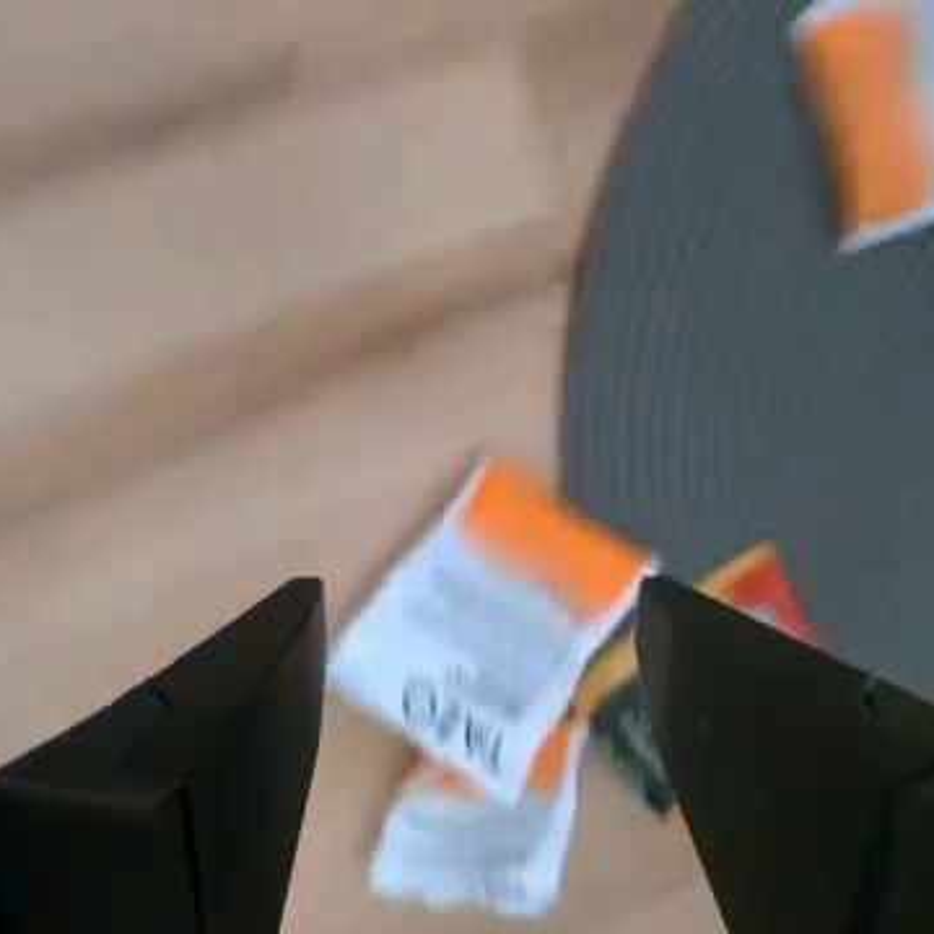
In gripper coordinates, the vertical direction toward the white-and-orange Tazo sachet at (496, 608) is down.
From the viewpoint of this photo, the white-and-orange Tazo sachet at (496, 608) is 23.4 cm away.
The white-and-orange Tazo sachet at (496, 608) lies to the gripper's right.
